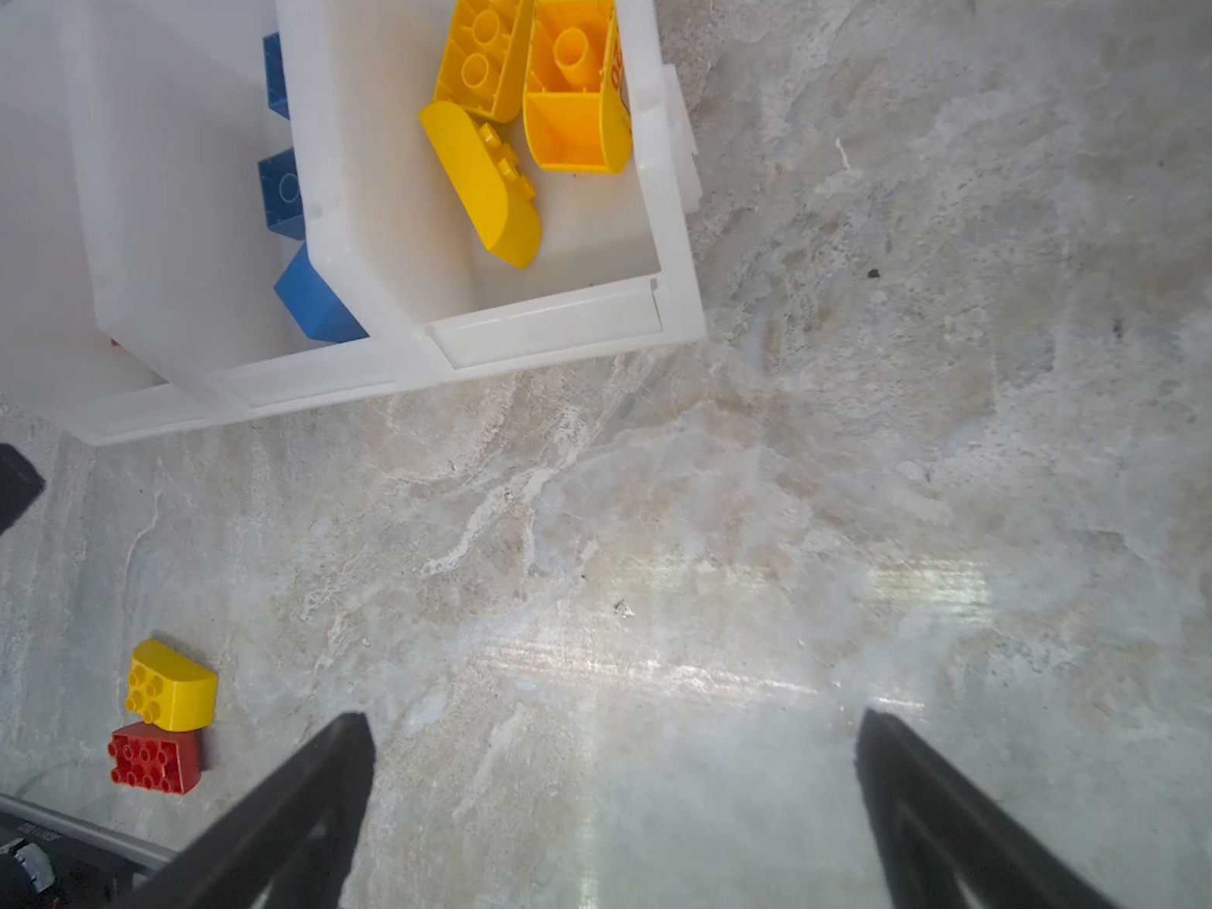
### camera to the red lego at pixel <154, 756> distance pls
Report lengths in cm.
32.1 centimeters

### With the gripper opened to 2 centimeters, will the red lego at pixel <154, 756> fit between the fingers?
no

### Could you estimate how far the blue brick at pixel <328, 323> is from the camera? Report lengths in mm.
245 millimeters

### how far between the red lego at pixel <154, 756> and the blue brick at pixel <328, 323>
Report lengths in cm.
29.0 centimeters

